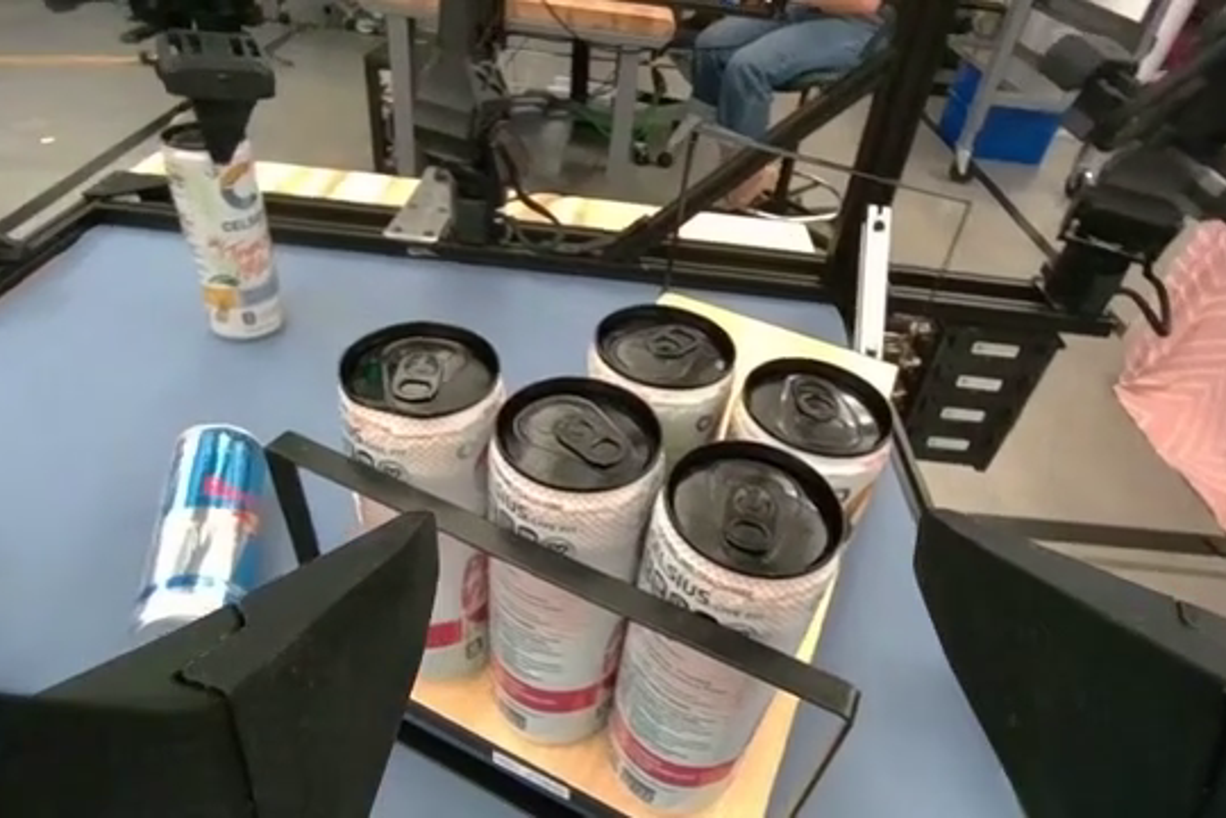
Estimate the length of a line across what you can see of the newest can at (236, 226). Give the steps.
True size: about 5.6 cm
Edge pixels: (187, 238), (267, 220)
Size in pixels = sqrt((267 - 187)^2 + (238 - 220)^2) = 82 px
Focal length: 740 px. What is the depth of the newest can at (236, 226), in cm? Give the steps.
Depth = focal length * true size / size in pixels = 740 * 5.6 / 82 = 50.5 cm
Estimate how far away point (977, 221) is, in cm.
332.1
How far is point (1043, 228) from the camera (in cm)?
326.6
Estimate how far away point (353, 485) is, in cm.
23.8
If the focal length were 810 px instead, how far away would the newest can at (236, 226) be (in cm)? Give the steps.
Depth = focal length * true size / size in pixels = 810 * 5.6 / 82 = 55.3 cm
